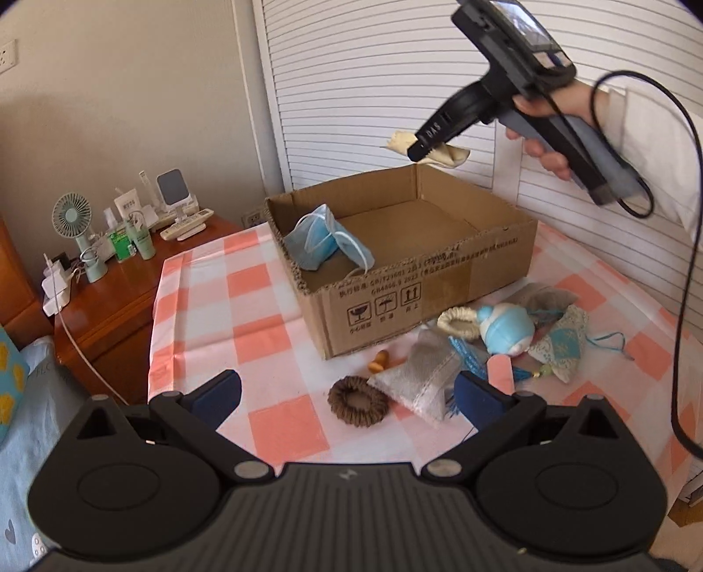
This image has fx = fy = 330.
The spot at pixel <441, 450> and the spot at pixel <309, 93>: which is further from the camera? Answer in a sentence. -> The more distant is the spot at pixel <309, 93>.
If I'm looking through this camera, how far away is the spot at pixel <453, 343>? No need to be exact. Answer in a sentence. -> It's roughly 244 mm from the lens.
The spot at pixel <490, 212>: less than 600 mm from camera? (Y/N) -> Y
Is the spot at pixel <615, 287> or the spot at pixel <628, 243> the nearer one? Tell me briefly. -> Closer: the spot at pixel <615, 287>
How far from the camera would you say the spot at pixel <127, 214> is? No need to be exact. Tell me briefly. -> Close to 540 mm.
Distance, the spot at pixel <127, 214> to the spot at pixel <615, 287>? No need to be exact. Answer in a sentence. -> My estimate is 817 mm.
